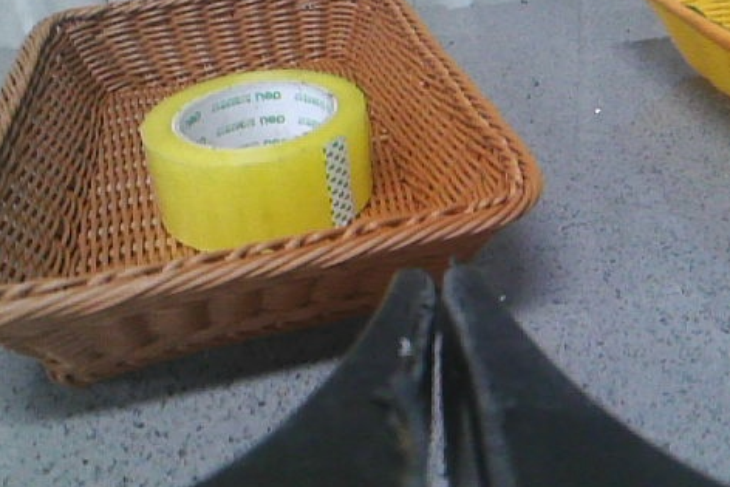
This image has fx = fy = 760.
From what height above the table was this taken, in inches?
It's 9.2 inches up.
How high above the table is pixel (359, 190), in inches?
Its height is 1.2 inches.
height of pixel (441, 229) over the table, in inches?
Its height is 2.6 inches.
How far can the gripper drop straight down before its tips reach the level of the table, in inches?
The tips are 5.8 inches up.
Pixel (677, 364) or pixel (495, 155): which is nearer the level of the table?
It's pixel (677, 364).
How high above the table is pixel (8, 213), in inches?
It's 1.8 inches up.
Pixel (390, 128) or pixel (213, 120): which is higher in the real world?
It's pixel (213, 120).
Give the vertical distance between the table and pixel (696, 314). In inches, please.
Its height is 0.0 inches.
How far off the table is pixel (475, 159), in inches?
It's 2.0 inches up.
